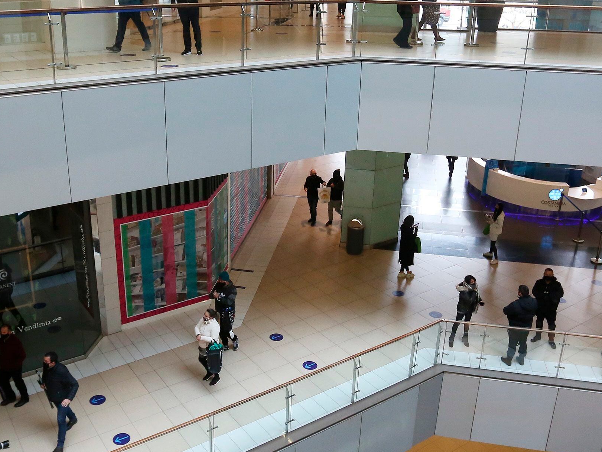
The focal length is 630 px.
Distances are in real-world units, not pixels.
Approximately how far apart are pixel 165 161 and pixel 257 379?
375 centimetres

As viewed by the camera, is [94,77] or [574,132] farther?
[574,132]

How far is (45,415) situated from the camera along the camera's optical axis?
28.5ft

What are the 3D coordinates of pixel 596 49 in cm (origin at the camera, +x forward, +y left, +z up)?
(920, -418, 254)

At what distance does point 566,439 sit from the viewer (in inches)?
418

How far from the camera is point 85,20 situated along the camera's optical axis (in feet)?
23.9

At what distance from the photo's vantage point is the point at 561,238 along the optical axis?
641 inches

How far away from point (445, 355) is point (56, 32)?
7539mm

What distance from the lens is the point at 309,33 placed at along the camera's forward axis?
9.29 meters

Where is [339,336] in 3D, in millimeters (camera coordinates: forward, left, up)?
(11229, -645, -1925)

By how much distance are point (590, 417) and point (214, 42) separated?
8.20 m

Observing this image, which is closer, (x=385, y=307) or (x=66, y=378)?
(x=66, y=378)

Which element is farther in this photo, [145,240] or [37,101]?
[145,240]

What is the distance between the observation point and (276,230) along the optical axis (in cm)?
1573

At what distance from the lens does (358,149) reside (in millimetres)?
10996

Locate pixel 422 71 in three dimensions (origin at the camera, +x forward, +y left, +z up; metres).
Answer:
(9.52, -1.80, 2.34)

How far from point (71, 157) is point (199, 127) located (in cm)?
180

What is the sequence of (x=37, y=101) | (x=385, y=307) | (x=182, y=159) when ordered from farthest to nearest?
(x=385, y=307)
(x=182, y=159)
(x=37, y=101)

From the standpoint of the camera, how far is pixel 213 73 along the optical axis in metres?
8.33

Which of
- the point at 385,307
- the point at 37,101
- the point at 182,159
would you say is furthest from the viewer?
the point at 385,307

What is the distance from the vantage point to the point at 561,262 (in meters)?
14.8

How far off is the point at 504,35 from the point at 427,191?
10.2m

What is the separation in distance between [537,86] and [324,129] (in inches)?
123
